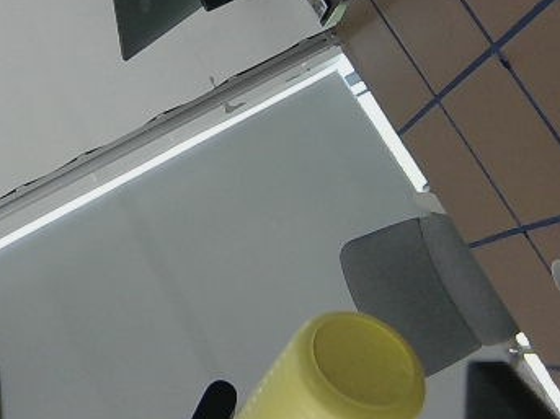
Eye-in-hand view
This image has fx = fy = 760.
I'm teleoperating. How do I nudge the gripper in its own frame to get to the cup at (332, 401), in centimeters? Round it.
6 to the right, 9 down, 17 forward
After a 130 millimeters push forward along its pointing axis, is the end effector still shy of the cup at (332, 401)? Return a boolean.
true
